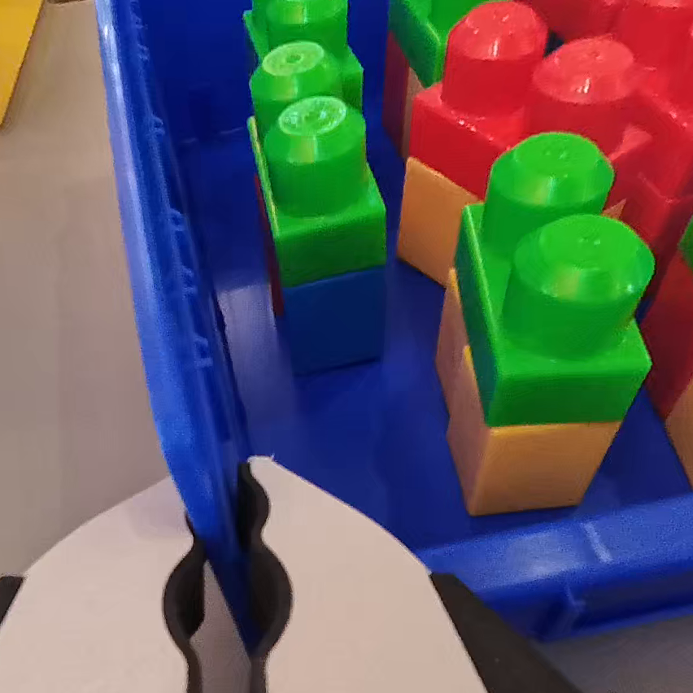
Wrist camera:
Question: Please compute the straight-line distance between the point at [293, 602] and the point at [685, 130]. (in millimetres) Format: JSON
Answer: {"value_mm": 179}

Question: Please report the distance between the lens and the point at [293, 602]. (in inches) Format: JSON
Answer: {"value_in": 3.3}

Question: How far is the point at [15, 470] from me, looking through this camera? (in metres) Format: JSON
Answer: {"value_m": 0.208}

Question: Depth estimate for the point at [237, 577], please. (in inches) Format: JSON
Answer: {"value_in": 4.5}

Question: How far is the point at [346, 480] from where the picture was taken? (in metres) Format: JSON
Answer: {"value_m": 0.202}

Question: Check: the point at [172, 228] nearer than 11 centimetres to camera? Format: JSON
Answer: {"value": false}

